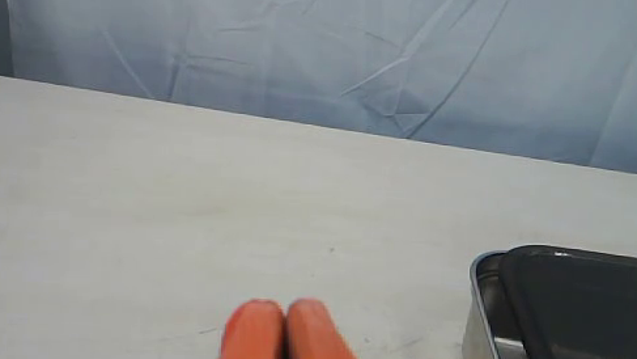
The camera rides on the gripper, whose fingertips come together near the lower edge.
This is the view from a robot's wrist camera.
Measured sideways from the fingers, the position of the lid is 18.4 cm to the right.
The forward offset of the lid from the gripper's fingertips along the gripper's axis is 21.2 cm.
